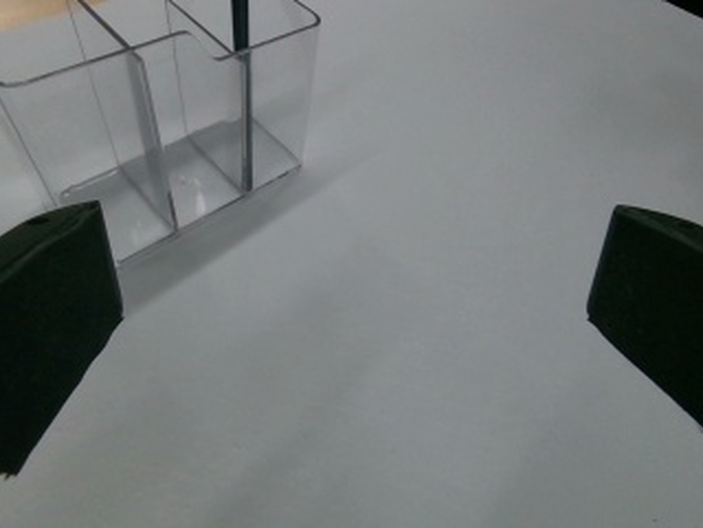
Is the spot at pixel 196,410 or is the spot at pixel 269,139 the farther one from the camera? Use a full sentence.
Of the spot at pixel 196,410 and the spot at pixel 269,139, the more remote from the camera is the spot at pixel 269,139.
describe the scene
A clear plastic organizer with dividers sits on a plain white surface, with a thin dark rod standing upright in it. Two black gripper fingers come in from the left and right edges, and the surface between them is empty.
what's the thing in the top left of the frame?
a clear plastic organizer
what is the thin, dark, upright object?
a dark stick or rod
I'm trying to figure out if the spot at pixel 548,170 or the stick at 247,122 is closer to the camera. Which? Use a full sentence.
Between the spot at pixel 548,170 and the stick at 247,122, the one more in the foreground is the stick at 247,122.
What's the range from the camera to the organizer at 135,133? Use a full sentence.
In this image, the depth of the organizer at 135,133 is roughly 17.2 cm.
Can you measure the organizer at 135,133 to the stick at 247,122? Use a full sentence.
As the crow flies, the organizer at 135,133 to the stick at 247,122 is 5.3 cm.
